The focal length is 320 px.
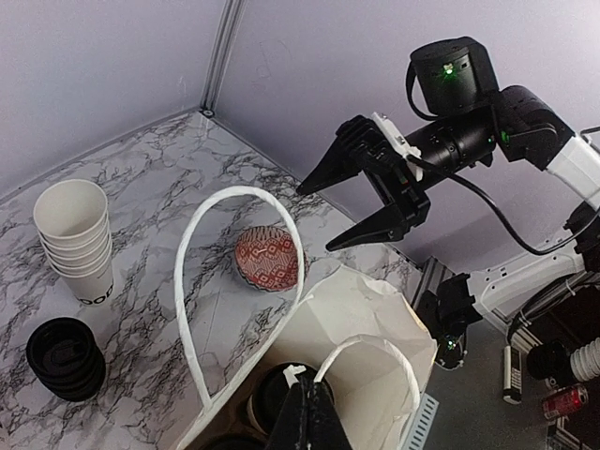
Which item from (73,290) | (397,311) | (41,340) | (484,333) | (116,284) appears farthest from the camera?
(484,333)

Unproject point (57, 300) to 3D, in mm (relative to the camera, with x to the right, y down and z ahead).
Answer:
(-364, 101, 358)

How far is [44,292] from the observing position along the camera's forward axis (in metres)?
0.354

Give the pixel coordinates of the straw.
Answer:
[291,374]

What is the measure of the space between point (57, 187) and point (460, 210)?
715 millimetres

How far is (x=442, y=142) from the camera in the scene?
27.0 cm

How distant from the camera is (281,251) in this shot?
0.540 meters

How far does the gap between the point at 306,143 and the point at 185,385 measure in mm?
588

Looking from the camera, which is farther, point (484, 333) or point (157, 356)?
point (484, 333)

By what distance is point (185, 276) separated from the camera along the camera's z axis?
47.2cm

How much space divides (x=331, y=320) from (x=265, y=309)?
22.9 cm

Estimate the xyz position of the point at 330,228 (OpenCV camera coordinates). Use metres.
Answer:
(0.051, -0.007, 0.662)

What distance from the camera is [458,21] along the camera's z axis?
0.442 m

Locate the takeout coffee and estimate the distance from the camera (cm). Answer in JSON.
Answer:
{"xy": [272, 399], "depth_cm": 27.6}

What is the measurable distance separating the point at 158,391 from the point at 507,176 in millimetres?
707

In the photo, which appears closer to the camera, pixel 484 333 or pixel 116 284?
pixel 116 284

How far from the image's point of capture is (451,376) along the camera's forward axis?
0.527m

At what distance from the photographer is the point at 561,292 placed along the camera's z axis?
555 millimetres

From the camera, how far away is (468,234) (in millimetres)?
653
